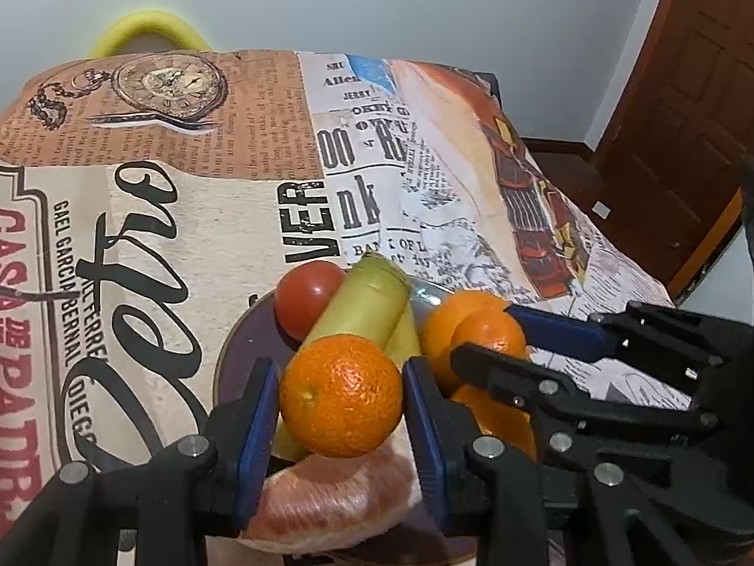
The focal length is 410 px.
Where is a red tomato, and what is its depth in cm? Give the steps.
Position in the image: (307, 287)
Opposite edges: (281, 326), (324, 261)
Apparent size = sqrt((324 - 281)**2 + (326 - 261)**2) = 78 px
Actual size ~ 4.4 cm
Depth = focal length * actual size / apparent size = 410 * 4.4 / 78 = 23.1 cm
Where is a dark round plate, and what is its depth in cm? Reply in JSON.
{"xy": [414, 543], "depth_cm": 15.2}
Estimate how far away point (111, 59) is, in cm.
37.8
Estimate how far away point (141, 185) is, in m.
0.289
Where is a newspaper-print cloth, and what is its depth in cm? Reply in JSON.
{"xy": [73, 296], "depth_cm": 22.7}
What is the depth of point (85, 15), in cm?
80.0
